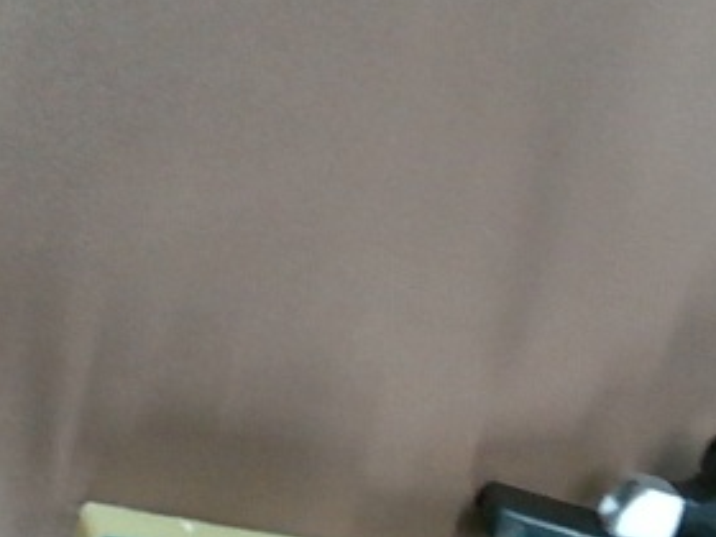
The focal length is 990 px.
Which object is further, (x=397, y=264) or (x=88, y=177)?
(x=397, y=264)

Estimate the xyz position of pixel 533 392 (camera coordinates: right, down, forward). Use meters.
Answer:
(0.039, 0.028, 0.220)

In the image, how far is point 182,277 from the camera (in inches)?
7.30

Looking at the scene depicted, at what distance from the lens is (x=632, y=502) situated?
20.2 centimetres

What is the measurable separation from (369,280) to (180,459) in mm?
51

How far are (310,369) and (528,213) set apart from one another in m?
0.057

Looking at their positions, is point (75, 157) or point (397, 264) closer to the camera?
point (75, 157)

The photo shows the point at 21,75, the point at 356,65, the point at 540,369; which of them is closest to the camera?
the point at 21,75

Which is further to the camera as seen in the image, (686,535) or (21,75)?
(686,535)

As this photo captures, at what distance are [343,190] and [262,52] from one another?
1.20 inches

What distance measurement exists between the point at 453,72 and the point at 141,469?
3.89 inches

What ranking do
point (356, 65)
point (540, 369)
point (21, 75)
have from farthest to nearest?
point (540, 369) → point (356, 65) → point (21, 75)

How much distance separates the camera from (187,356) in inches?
7.41

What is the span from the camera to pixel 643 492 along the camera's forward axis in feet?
0.663

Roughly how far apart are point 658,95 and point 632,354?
59 millimetres

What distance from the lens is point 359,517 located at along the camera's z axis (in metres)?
0.209

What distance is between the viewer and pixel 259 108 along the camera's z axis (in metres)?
0.185

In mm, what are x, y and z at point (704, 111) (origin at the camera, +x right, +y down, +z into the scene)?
(78, -35, 224)

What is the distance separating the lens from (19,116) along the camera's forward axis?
0.557ft

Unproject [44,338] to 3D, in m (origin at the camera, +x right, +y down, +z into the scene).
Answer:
(-0.056, 0.013, 0.178)

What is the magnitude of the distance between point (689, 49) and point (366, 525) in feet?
0.412

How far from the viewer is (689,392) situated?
0.237m

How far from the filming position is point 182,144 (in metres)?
0.181
